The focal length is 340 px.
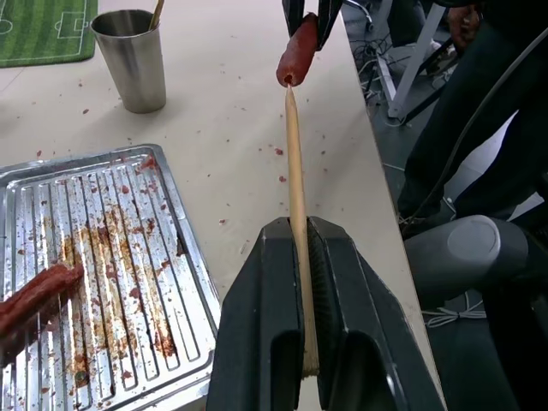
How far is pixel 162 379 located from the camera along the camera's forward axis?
0.187m

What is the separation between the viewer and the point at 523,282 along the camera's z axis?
36.7 cm

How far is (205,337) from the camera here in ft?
0.663

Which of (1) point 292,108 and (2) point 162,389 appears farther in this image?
(2) point 162,389

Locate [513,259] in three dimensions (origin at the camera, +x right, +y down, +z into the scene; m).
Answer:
(0.271, 0.059, 0.369)

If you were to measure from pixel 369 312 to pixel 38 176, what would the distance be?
0.309 metres

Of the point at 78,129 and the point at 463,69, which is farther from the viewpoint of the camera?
the point at 463,69

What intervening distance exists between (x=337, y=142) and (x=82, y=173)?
238 millimetres

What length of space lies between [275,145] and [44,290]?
22.2 cm

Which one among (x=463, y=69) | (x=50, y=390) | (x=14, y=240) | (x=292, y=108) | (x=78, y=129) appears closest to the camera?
(x=292, y=108)

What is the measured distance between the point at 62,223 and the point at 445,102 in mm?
893

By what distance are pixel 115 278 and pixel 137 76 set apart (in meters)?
0.204

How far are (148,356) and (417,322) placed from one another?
0.172 m

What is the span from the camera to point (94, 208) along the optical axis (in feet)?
0.871

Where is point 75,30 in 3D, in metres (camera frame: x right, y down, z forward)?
(-0.270, -0.246, 0.459)

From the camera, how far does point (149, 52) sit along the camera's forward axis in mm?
314

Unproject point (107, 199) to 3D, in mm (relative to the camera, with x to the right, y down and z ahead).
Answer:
(-133, -6, 272)

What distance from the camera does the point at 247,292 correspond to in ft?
0.220

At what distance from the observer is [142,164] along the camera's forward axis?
300mm

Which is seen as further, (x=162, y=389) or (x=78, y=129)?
(x=78, y=129)

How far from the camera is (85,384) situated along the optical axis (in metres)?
0.184

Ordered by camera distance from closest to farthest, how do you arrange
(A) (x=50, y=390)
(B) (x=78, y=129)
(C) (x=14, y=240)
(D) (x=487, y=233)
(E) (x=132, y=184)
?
(A) (x=50, y=390), (C) (x=14, y=240), (E) (x=132, y=184), (B) (x=78, y=129), (D) (x=487, y=233)

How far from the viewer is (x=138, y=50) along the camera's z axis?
307 mm
